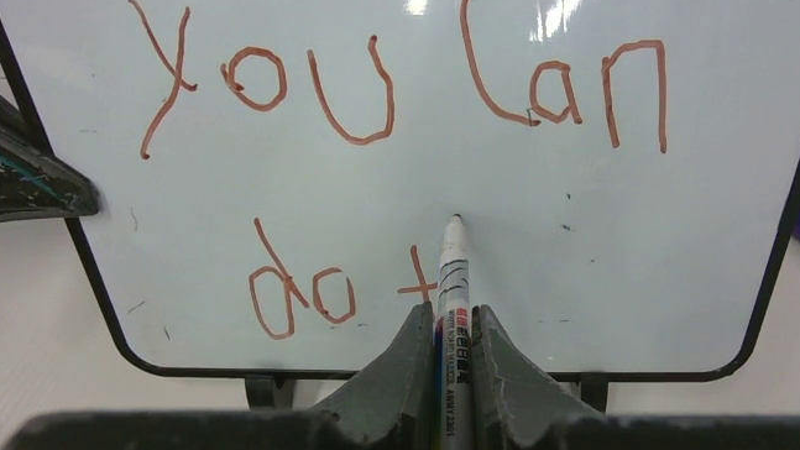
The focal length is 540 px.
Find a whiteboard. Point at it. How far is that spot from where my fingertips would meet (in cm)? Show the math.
Where the fingertips would meet: at (453, 315), depth ≈ 15.0 cm
Whiteboard: at (344, 120), depth ≈ 19.8 cm
Forward = object depth − fingertip depth = 19.8 − 15.0 = 4.8 cm
Right of the fingertips ≈ -4.1 cm
Down from the fingertips ≈ -6.7 cm
Distance = √(forward² + right² + down²) = √(4.8² + (-4.1)² + (-6.7)²) = 9.2 cm
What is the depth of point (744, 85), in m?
0.186
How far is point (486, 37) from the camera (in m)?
0.184
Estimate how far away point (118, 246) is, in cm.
22.8
